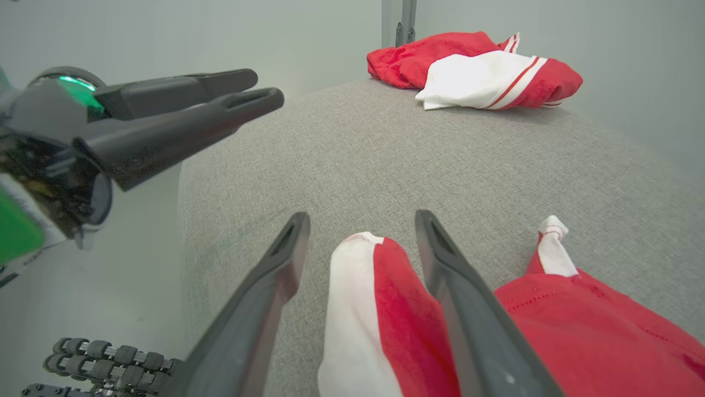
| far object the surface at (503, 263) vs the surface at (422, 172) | surface at (422, 172) |
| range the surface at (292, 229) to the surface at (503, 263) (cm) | 16 |
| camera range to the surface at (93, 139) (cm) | 9 |
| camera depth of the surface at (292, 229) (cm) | 10 |
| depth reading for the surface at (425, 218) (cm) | 10 |
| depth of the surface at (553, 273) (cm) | 15 |
